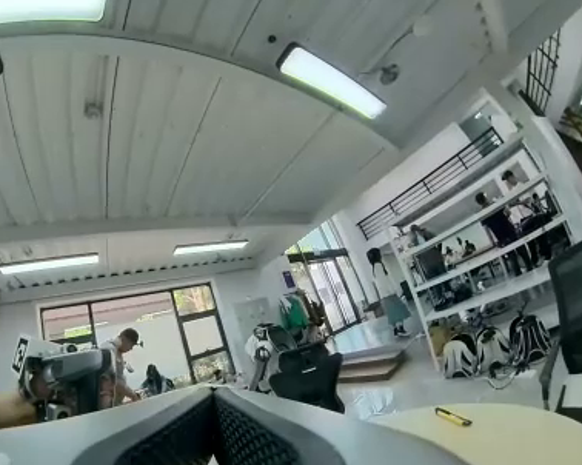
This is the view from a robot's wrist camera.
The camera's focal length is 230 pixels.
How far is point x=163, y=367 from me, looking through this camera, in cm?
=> Roughly 334.2 centimetres.
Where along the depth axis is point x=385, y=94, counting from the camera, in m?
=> Close to 2.471 metres.
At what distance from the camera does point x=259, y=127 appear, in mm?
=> Close to 2148 millimetres.
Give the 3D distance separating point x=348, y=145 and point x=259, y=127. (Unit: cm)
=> approx 135.9 centimetres
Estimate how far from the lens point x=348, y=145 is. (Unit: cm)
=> 305.1 centimetres.
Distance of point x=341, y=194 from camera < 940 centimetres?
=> Yes.
